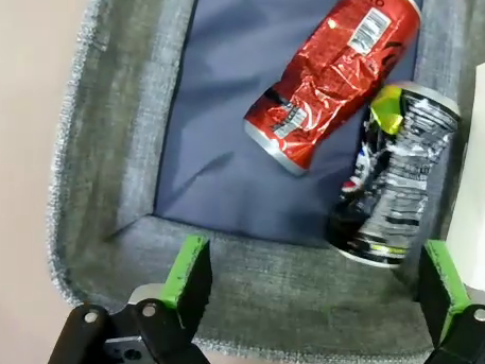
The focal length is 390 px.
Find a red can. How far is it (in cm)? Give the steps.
Position in the image: (334, 56)
Opposite edges: (303, 45), (369, 99)
Span in the image = sqrt((369 - 303)**2 + (99 - 45)**2) = 85 px
True span ~ 5.1 cm
Depth = focal length * true span / span in the image = 390 * 5.1 / 85 = 23.4 cm
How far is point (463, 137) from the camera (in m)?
0.221
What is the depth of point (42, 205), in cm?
26.5
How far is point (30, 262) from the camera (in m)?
0.263
